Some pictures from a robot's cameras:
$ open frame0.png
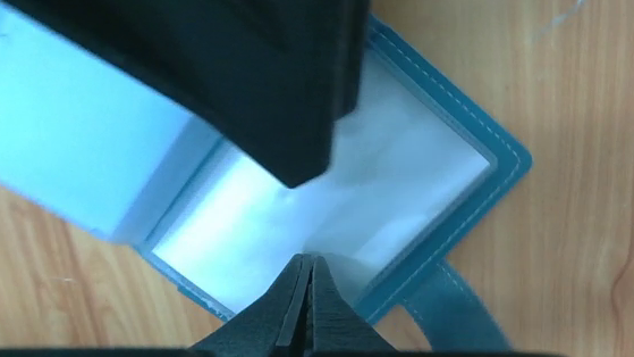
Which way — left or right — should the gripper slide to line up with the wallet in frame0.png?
left
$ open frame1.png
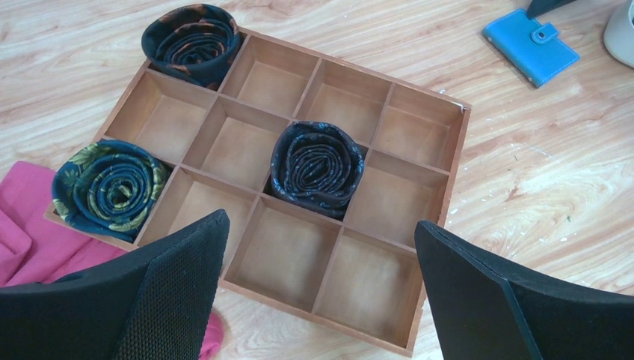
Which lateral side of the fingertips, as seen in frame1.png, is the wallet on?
right
